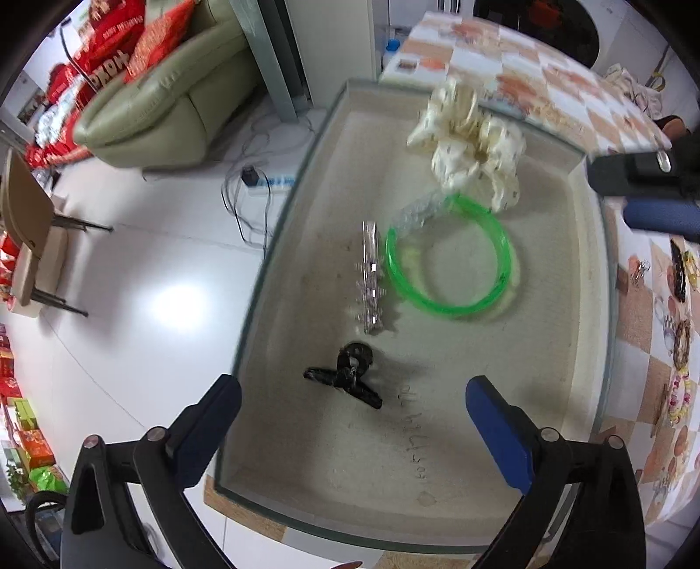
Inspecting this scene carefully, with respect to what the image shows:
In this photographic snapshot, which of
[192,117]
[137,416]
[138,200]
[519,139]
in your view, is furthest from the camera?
[138,200]

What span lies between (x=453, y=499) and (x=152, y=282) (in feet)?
3.58

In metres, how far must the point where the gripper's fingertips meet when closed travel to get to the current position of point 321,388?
0.03

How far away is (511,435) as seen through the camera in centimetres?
6.5

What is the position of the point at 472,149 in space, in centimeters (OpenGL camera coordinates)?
(7.9, 9.9, -14.5)

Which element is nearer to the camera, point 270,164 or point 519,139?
point 519,139

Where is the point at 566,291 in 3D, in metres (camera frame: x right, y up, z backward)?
(0.149, 0.005, -0.146)

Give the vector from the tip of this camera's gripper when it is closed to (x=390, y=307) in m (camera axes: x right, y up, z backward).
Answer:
(0.021, 0.030, -0.022)

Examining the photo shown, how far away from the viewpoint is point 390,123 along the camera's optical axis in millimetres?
184

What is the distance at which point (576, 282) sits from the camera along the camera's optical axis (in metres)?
0.15

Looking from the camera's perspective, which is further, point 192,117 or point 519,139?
point 192,117

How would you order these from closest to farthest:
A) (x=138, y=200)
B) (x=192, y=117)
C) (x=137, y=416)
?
(x=192, y=117)
(x=137, y=416)
(x=138, y=200)

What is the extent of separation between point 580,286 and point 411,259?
0.13 m

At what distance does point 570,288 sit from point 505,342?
7.1 centimetres

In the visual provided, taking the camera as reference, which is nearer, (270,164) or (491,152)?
(491,152)

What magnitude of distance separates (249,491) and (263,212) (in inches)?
32.97

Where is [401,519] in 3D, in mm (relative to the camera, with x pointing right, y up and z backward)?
(29, -132, -120)

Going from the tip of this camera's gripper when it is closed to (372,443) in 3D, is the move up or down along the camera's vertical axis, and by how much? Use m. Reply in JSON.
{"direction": "down", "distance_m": 0.046}

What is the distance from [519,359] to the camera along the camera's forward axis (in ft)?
0.46

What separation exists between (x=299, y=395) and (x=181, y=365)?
820 millimetres

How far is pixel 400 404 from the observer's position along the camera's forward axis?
141 mm

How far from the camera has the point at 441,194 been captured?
157 millimetres

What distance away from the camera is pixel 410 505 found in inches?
4.99

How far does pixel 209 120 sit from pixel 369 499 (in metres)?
0.98

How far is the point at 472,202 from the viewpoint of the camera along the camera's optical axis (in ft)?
0.49

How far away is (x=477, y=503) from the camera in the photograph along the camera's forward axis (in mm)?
123

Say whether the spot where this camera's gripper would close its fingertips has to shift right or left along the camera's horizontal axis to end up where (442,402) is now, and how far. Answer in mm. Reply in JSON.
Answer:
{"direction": "right", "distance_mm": 51}
